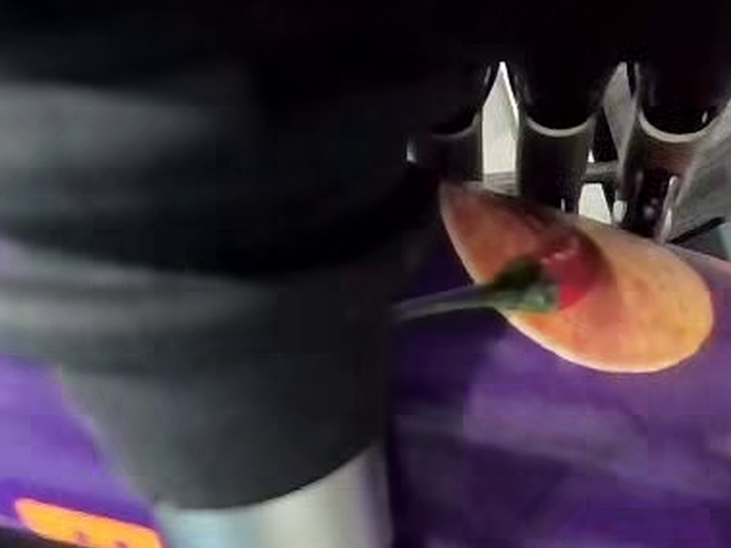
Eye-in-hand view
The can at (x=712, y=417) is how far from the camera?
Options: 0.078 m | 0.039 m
0.078 m
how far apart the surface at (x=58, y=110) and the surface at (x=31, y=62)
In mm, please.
3 mm
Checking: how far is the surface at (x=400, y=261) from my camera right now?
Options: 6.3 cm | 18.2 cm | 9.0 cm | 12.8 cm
6.3 cm
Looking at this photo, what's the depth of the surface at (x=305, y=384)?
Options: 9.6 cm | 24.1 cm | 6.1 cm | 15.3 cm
6.1 cm
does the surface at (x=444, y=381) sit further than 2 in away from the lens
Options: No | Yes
Yes
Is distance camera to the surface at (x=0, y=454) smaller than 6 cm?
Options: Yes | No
No
